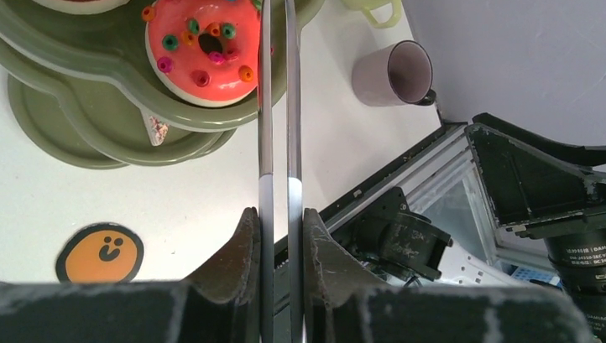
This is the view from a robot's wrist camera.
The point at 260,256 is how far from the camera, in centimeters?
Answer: 9.8 cm.
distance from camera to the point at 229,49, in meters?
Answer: 0.193 m.
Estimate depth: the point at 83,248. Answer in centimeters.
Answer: 39.4 cm.
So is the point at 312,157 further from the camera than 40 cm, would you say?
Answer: Yes.
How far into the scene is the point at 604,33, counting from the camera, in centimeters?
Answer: 48.5 cm.
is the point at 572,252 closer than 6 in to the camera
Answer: No.
